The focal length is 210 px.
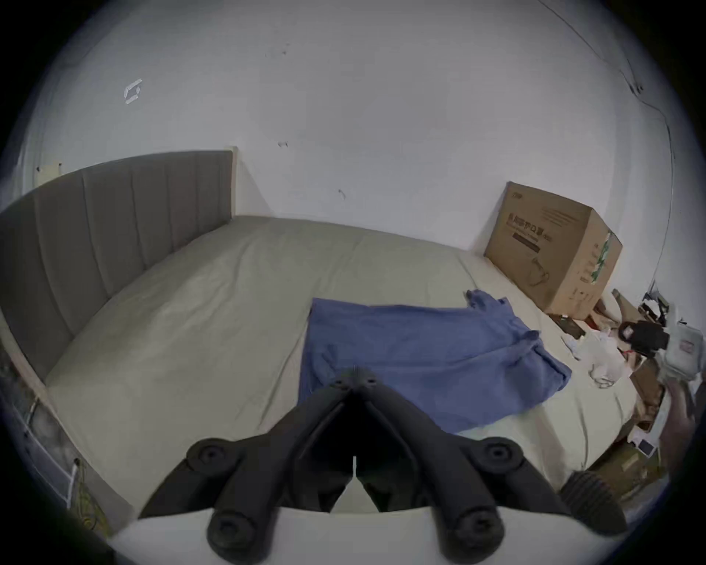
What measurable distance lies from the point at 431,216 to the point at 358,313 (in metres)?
0.861

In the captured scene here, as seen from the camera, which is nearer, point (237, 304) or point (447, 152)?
point (237, 304)

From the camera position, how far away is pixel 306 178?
95.7 centimetres

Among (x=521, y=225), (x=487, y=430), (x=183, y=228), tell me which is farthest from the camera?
(x=521, y=225)

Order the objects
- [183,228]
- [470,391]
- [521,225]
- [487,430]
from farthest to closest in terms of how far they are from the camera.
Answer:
[521,225], [183,228], [470,391], [487,430]

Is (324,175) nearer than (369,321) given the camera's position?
No

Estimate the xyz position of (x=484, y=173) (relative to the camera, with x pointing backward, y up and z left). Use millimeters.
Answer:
(-917, 619, -734)

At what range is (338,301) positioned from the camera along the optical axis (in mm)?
473

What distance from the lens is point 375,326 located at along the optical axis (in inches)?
16.67

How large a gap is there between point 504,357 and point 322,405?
503 mm

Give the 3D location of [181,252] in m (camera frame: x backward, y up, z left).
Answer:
(-0.558, 0.106, 0.590)

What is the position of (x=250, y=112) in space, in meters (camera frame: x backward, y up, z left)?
(-0.748, 0.874, 0.525)

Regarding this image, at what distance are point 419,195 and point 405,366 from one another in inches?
36.78

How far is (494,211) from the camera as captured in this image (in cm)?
103.0

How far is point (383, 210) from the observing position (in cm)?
104.9

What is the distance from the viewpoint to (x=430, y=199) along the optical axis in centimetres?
101.4

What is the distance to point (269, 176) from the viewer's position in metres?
0.936

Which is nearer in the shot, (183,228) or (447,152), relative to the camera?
(183,228)

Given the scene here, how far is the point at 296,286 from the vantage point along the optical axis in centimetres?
50.9

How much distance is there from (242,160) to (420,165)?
929 mm

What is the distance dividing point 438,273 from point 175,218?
0.981m

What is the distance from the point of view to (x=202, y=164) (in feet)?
1.984

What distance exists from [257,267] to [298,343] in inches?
12.12
